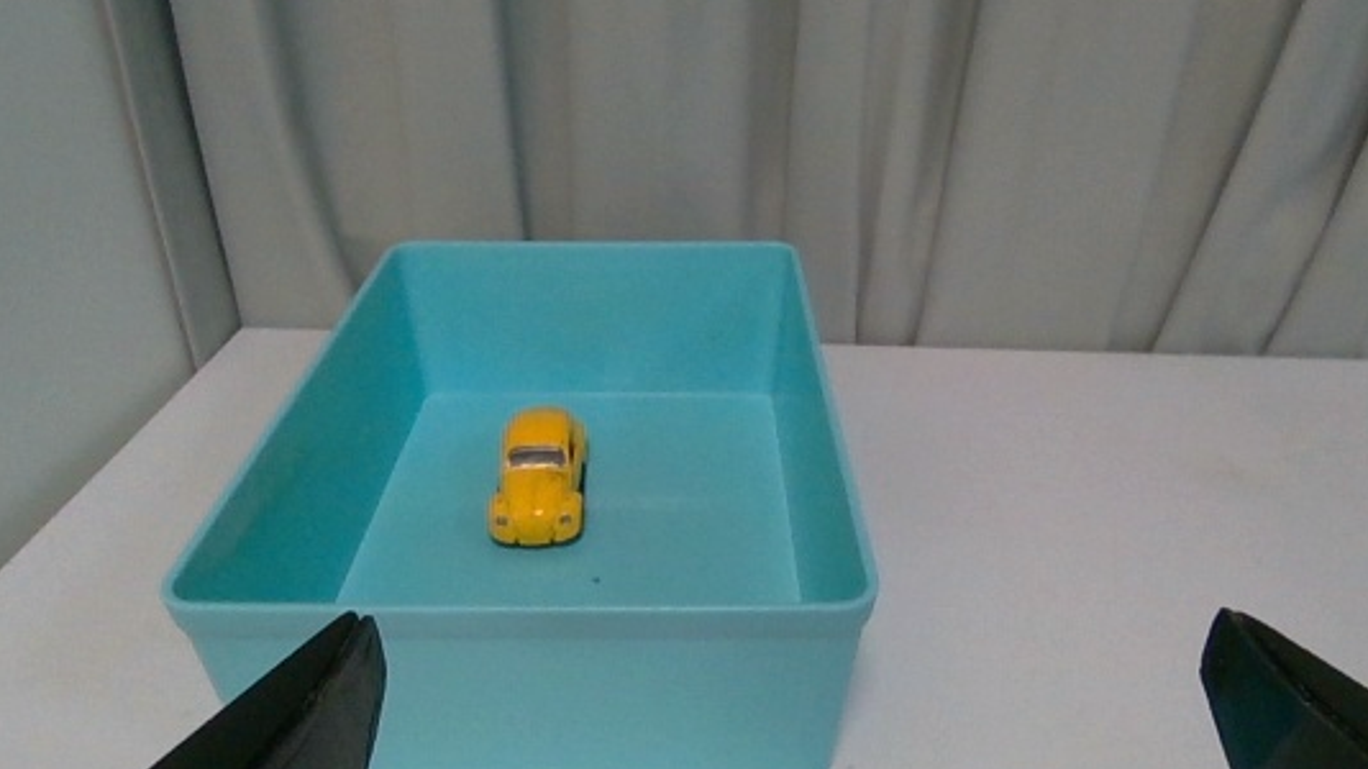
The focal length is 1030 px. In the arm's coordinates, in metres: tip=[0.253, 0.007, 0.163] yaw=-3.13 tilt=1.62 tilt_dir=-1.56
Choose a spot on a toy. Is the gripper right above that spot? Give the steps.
Toy: at (536, 508)
Spot straight below the gripper: below the image
Offset right in the image ≈ -0.075 m
Offset up in the image ≈ 0.339 m
Image right, in the arm's axes = (cos(yaw), sin(yaw)) = (cos(-3.13), sin(-3.13)) = (-1.000, -0.012)
Image up, in the arm's axes = (-sin(yaw), cos(yaw)) = (0.012, -1.000)
Move = offset right × image right + offset up × image up = -0.075 × (-1.000, -0.012) + 0.339 × (0.012, -1.000) = (0.079, -0.338) m
Target = tip + move = (0.253, 0.007) + (0.079, -0.338) = (0.332, -0.331) m
Length of the move = √(0.079² + (-0.338)²) = 0.347 m
Lined up (within 0.02 m)? 0.347 ≥ 0.02, so no
